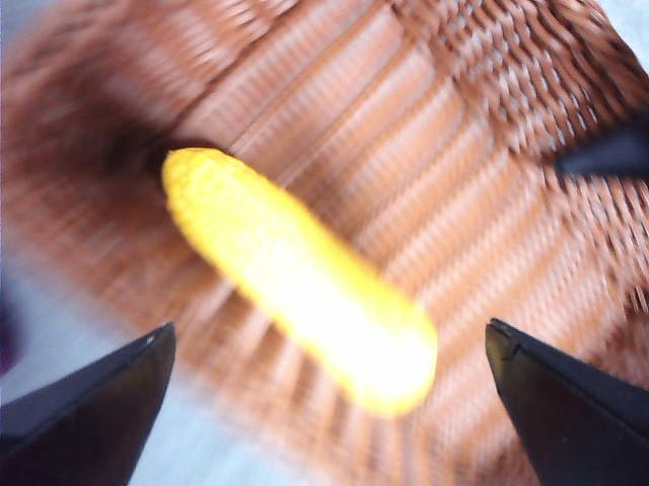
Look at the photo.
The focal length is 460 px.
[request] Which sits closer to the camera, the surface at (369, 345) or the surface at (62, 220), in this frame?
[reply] the surface at (62, 220)
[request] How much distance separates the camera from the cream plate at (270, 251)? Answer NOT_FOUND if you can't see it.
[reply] NOT_FOUND
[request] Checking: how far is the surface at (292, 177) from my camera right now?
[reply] 23.5 centimetres
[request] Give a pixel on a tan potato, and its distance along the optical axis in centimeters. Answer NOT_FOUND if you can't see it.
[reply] NOT_FOUND
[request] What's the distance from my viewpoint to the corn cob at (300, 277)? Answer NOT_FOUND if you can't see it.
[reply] 22.0 centimetres
